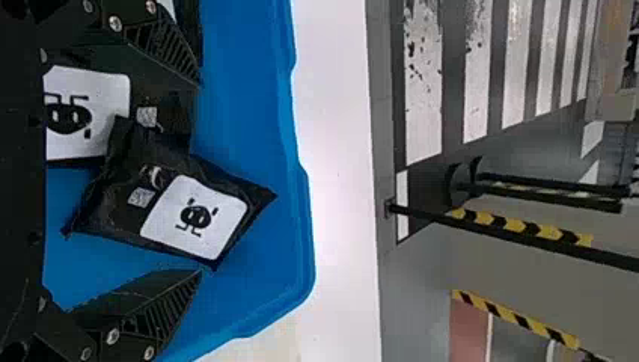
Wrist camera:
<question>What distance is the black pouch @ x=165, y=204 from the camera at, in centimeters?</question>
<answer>Somewhere near 24.1 centimeters.</answer>
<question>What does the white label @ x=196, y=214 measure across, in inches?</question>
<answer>2.6 inches or so.</answer>
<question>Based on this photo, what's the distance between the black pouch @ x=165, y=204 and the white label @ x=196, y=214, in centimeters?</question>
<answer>Close to 2.6 centimeters.</answer>
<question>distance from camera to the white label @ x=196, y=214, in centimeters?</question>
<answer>The camera is 25.8 centimeters from the white label @ x=196, y=214.</answer>
